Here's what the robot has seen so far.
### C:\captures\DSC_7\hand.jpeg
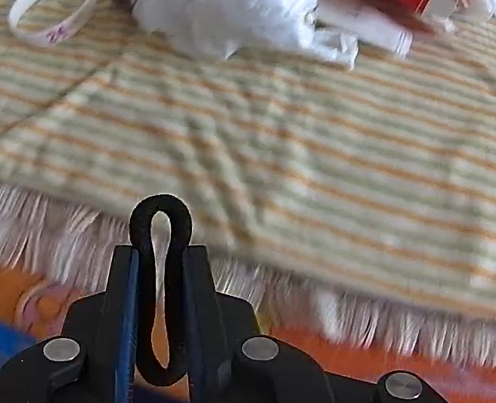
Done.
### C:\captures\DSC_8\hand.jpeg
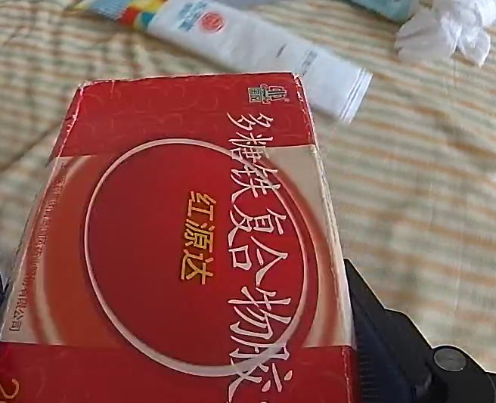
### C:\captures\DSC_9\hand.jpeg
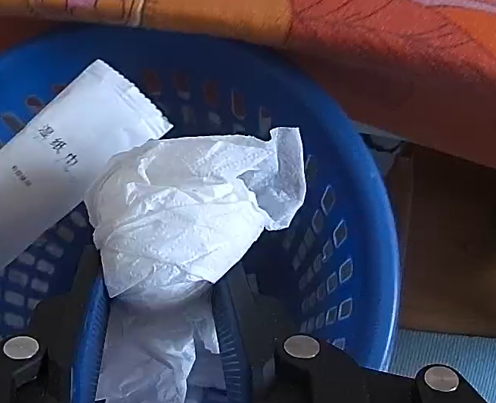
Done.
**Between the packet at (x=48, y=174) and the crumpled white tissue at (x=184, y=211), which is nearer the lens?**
The crumpled white tissue.

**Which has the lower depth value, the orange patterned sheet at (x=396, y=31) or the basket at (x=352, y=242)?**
The orange patterned sheet sits closer.

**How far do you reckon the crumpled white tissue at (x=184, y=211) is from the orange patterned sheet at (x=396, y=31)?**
99 millimeters

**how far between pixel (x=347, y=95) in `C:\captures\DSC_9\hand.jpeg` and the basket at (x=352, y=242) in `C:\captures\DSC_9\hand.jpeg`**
I get 61 millimeters.

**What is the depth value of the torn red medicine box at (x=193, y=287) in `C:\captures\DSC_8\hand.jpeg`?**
I'd say 98 millimeters.

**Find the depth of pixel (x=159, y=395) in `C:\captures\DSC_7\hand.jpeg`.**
The camera is 186 millimeters from pixel (x=159, y=395) in `C:\captures\DSC_7\hand.jpeg`.

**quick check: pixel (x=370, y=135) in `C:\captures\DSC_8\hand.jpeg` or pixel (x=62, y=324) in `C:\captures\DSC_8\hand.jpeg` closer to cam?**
Pixel (x=62, y=324) in `C:\captures\DSC_8\hand.jpeg`, by the look of it.

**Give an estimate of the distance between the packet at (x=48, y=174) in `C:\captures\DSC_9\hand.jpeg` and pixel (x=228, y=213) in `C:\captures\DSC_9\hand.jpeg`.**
Around 80 millimeters.

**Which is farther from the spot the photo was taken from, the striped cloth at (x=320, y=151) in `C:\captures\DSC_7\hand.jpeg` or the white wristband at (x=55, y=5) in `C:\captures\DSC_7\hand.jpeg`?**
The white wristband, I'd say.

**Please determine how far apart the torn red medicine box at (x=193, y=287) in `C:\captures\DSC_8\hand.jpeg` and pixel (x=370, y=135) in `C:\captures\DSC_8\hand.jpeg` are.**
The distance is about 175 millimeters.

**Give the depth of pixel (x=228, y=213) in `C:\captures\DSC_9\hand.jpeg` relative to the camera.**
Approximately 107 millimeters.

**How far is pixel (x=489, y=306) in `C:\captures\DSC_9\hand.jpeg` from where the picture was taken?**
402 millimeters.

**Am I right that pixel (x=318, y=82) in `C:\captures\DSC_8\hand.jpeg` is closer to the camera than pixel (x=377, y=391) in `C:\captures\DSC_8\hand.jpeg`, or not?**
Nope

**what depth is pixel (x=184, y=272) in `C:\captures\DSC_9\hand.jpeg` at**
It's roughly 101 millimeters from the lens.

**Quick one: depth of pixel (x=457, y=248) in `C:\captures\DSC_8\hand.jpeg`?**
The camera is 215 millimeters from pixel (x=457, y=248) in `C:\captures\DSC_8\hand.jpeg`.

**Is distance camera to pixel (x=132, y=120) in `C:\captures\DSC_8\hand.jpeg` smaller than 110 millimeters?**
Nope

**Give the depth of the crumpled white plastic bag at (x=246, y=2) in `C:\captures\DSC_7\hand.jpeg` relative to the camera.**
Roughly 188 millimeters from the viewpoint.

